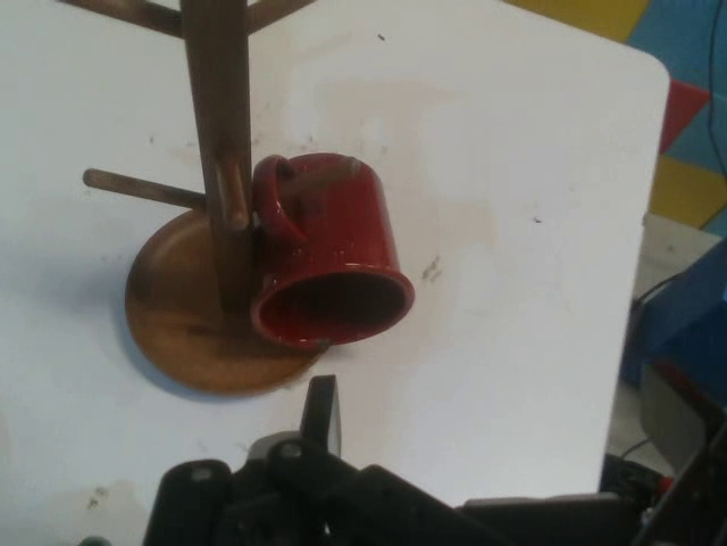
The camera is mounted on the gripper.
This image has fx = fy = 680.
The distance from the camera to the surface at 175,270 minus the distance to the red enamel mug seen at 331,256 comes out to 10.4 cm.
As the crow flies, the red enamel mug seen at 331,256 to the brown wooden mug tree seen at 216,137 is 10.6 cm.
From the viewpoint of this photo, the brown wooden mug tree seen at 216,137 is 29.9 cm away.
